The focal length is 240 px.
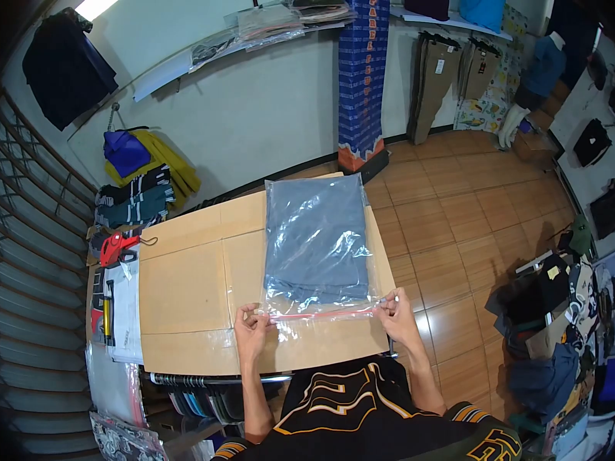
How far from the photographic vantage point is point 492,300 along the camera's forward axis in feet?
4.008

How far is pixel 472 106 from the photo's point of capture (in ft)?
5.249

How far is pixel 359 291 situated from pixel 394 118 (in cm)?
165.1

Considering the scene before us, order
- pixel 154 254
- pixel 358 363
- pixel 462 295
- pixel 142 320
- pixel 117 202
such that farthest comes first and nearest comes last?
pixel 462 295 → pixel 117 202 → pixel 154 254 → pixel 142 320 → pixel 358 363

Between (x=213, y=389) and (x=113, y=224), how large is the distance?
2.835 feet

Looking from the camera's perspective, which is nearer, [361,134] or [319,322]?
[319,322]

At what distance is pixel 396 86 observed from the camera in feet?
4.802

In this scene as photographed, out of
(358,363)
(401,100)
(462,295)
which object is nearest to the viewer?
(358,363)

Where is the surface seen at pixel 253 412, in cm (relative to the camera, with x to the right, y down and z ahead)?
(-11.8, 38.3, 37.9)

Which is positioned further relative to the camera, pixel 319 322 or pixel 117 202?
pixel 117 202

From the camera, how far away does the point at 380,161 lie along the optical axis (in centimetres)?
173.4

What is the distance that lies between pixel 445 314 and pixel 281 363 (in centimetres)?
128.7

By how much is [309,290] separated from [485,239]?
64.42 inches

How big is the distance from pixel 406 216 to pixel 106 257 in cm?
179.1

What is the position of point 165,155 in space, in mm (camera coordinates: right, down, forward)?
(-941, -497, 1301)

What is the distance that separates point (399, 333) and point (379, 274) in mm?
164

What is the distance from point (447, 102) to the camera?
5.110 ft

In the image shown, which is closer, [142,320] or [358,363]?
[358,363]

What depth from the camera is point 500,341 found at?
3.686 ft

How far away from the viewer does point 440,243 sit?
4.915ft

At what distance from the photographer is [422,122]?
1.606 meters

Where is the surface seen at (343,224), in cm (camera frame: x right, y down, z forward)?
(8.8, -1.4, 57.9)

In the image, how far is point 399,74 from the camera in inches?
54.87
